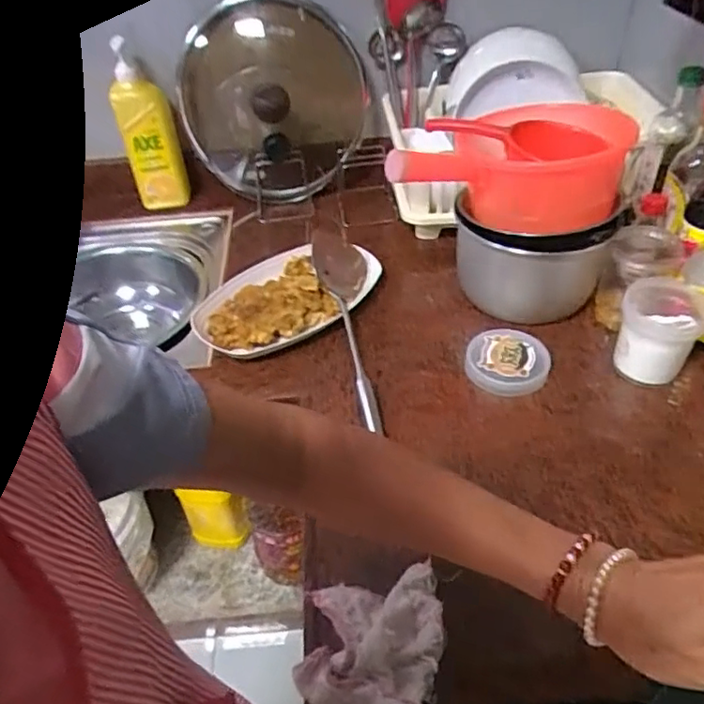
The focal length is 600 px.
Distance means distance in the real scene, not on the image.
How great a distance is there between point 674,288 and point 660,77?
1.267 ft

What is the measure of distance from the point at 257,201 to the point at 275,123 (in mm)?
133

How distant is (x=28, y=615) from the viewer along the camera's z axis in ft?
0.698

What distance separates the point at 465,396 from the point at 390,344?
5.23 inches

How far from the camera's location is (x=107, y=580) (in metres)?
0.275

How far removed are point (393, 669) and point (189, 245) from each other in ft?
2.496

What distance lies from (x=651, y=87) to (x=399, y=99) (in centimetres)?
39.7

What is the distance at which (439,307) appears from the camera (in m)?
0.901

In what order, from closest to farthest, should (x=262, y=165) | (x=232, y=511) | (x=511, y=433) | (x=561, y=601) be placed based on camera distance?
(x=561, y=601), (x=511, y=433), (x=262, y=165), (x=232, y=511)

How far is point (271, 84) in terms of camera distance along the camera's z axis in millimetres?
977

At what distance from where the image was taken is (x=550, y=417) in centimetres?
71.6

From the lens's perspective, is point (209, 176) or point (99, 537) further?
point (209, 176)

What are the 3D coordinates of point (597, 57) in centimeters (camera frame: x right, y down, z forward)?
(36.8, -44.1, 89.8)

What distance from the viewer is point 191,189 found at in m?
1.081

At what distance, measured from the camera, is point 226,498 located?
1.240m

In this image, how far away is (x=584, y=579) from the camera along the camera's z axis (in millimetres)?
301

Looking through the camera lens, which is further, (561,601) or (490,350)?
(490,350)

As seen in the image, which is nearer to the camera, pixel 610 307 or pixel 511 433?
pixel 511 433

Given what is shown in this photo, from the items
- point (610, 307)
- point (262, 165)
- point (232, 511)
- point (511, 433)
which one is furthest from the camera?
point (232, 511)

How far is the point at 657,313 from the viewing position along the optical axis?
752mm

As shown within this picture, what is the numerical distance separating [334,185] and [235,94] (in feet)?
0.734

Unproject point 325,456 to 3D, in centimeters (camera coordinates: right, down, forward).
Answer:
(-1.7, 6.7, 38.2)

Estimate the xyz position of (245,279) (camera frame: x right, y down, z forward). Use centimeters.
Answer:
(-16.0, -10.9, 89.9)
